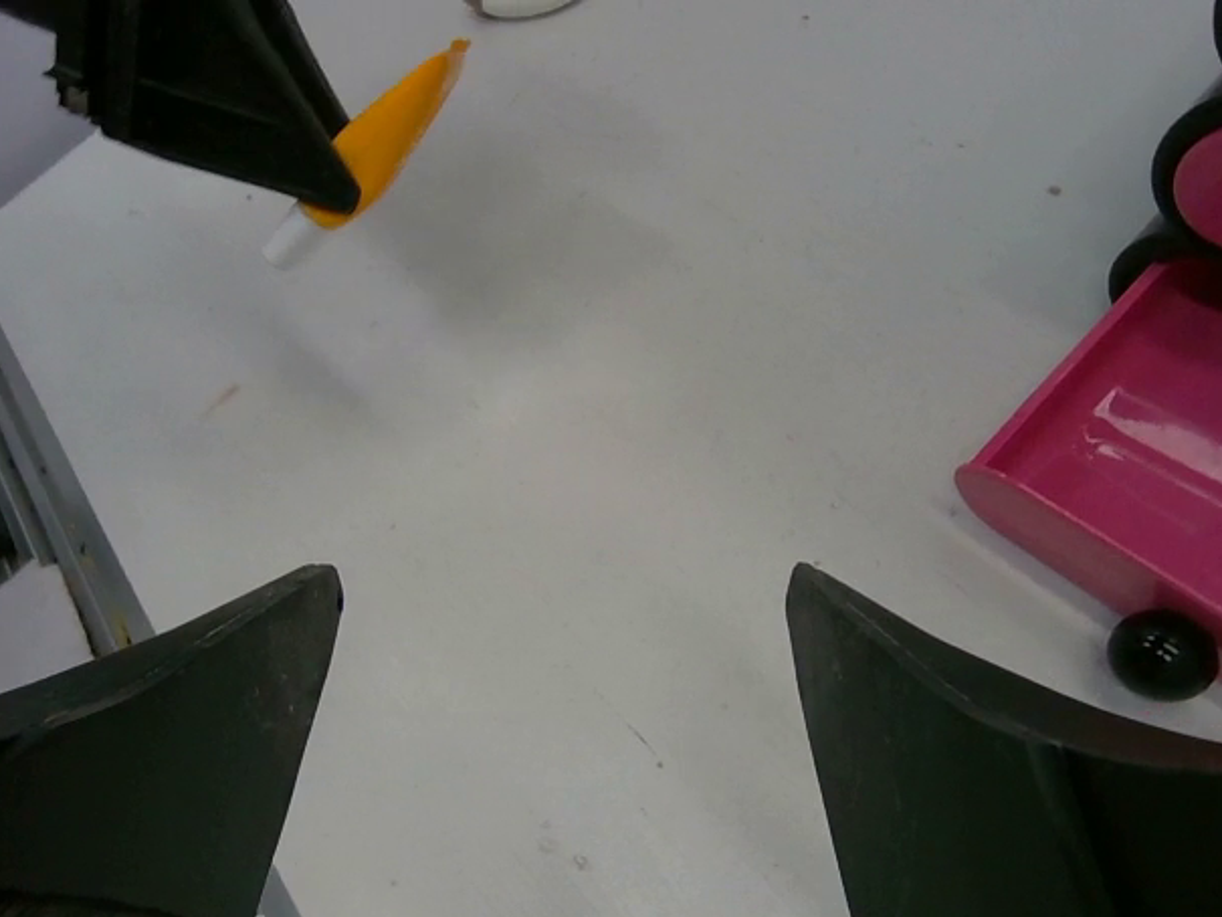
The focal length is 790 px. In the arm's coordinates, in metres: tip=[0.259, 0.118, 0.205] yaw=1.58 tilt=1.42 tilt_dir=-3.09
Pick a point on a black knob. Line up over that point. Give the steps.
Black knob: pixel (1162, 651)
Spot straight below the gripper: (715, 774)
Error right in the picture ≈ 0.152 m
Error up in the picture ≈ 0.023 m
Picture right, in the arm's axes = (cos(yaw), sin(yaw)) = (cos(1.58), sin(1.58)) = (-0.009, 1.000)
Picture up, in the arm's axes = (-sin(yaw), cos(yaw)) = (-1.000, -0.009)
Move = error right × picture right + error up × picture up = 0.152 × (-0.009, 1.000) + 0.023 × (-1.000, -0.009) = (-0.024, 0.152) m
Goal = tip + move = (0.259, 0.118) + (-0.024, 0.152) = (0.235, 0.270) m
Length of the move = √((-0.024)² + 0.152²) = 0.154 m
Lined up before moving (within 0.02 m)? 0.154 ≥ 0.02, so no
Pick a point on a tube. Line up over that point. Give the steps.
Tube: pixel (398, 126)
Spot straight below the gripper: (715, 774)
Error right in the picture ≈ -0.080 m
Error up in the picture ≈ 0.207 m
Picture right, in the arm's axes = (cos(yaw), sin(yaw)) = (cos(1.58), sin(1.58)) = (-0.009, 1.000)
Picture up, in the arm's axes = (-sin(yaw), cos(yaw)) = (-1.000, -0.009)
Move = error right × picture right + error up × picture up = -0.080 × (-0.009, 1.000) + 0.207 × (-1.000, -0.009) = (-0.206, -0.082) m
Goal = tip + move = (0.259, 0.118) + (-0.206, -0.082) = (0.053, 0.036) m
Length of the move = √((-0.206)² + (-0.082)²) = 0.222 m
Lined up before moving (within 0.02 m)? 0.222 ≥ 0.02, so no
